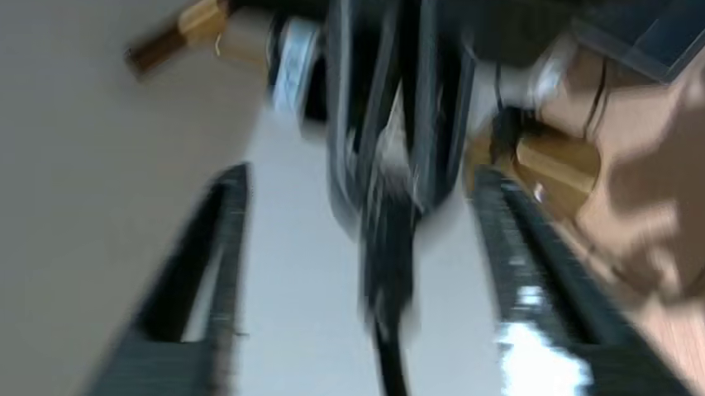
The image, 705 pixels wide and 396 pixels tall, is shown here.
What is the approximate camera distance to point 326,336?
53.1 centimetres

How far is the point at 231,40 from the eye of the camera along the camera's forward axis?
59.1cm

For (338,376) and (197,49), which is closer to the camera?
(338,376)

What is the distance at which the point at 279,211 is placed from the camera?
0.588 m

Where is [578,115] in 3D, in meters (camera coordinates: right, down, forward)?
(0.287, -0.105, 0.706)

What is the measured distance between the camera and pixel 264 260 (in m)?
0.549

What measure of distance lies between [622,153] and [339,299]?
35.0 cm

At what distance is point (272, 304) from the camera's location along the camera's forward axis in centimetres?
52.7

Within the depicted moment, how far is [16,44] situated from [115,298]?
0.306 meters

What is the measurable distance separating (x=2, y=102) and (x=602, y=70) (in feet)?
2.259

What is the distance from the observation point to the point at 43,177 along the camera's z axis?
49.4cm

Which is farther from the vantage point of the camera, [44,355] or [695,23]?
[695,23]

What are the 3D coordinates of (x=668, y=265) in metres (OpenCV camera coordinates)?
(0.284, 0.061, 0.501)

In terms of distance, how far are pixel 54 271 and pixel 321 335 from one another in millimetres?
255

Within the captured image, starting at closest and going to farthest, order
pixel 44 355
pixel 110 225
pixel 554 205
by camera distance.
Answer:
1. pixel 44 355
2. pixel 110 225
3. pixel 554 205

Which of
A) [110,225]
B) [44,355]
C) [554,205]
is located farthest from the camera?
[554,205]

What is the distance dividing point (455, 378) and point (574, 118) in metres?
0.374

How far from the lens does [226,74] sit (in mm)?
655

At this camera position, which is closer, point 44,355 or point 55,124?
point 44,355

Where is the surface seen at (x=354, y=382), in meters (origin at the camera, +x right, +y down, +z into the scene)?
(0.001, 0.179, 0.517)

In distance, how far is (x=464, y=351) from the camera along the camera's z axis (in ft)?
1.916

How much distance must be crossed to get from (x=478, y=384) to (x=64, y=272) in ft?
1.396

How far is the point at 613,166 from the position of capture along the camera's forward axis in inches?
24.23
